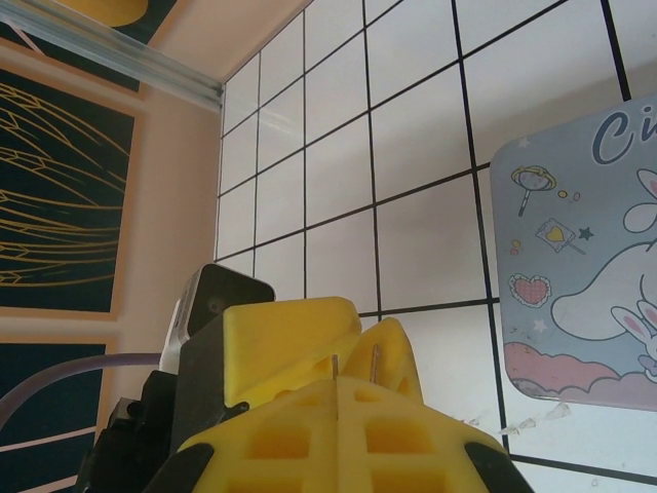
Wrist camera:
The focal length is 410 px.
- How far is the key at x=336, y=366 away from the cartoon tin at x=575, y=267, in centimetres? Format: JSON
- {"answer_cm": 13.5}
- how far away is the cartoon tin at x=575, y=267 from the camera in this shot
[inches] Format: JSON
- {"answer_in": 7.1}
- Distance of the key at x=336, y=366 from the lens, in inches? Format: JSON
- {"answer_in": 4.1}
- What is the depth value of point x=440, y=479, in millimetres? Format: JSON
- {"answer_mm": 58}
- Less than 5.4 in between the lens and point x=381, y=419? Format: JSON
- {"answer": true}
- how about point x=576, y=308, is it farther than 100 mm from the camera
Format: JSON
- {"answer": true}
